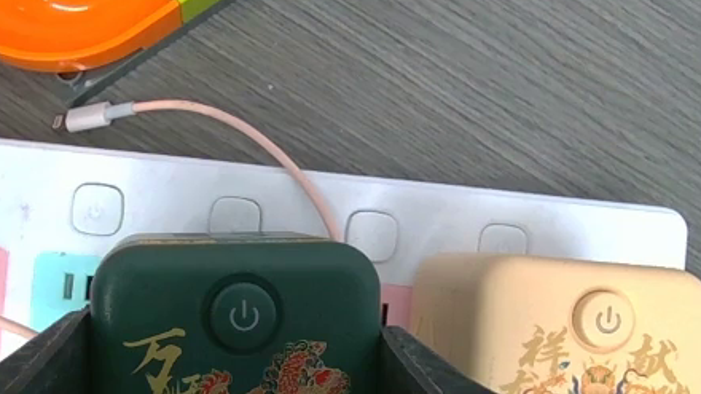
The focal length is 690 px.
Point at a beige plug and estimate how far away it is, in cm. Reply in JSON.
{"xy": [577, 335], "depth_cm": 15.5}
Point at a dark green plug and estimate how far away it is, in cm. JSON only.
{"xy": [234, 316], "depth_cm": 12.9}
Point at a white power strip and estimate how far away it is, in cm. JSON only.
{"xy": [46, 201], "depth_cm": 20.7}
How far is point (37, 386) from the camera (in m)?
0.105
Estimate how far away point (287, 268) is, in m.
0.130
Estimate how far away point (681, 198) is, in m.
0.248
